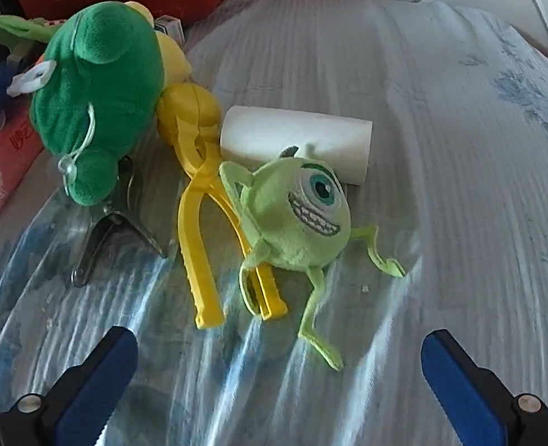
please estimate depth for pixel (251, 147)
A rough figure will do. Say it as you would aloud.
twenty-three centimetres
Determine whether the green one-eyed monster plush at (305, 212) or the white roll at (300, 138) is closer to the camera.
the green one-eyed monster plush
Camera distance of pixel (20, 62)? A rough figure will do. Say it as you would aloud.
twenty-seven centimetres
I'm wondering how far pixel (425, 181) is from pixel (334, 75). A rough figure will do. Say it as you would aloud.
fifteen centimetres
the camera and pixel (509, 300) less than 11 centimetres apart?
no
Give me the range from the camera to pixel (425, 181). A rough figure will do. Say it as you would aloud.
twenty-four centimetres
What's the spatial distance between the green one-eyed monster plush at (305, 212) and the white roll at (300, 138)? A rough figure will do. Say it as you would aloud.
seven centimetres
Pixel (20, 62) is how far from pixel (251, 147)? A rough figure will do. Say it as you would aloud.
twenty-nine centimetres
